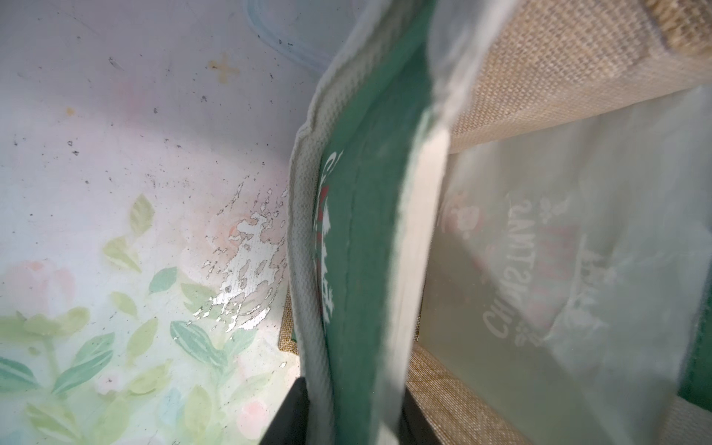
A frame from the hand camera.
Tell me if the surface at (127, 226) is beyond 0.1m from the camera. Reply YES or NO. YES
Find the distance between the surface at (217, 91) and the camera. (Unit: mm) Around 211mm.
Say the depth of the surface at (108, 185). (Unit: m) That's 0.192m.
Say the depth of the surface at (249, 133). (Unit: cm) Roughly 22.6cm.
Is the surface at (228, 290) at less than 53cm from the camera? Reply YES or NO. YES
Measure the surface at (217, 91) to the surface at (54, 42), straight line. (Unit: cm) About 9.9cm apart.
